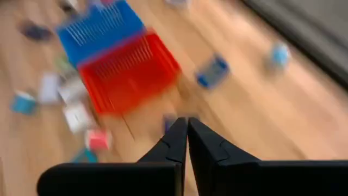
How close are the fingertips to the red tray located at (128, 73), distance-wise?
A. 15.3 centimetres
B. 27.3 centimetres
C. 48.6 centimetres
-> B.
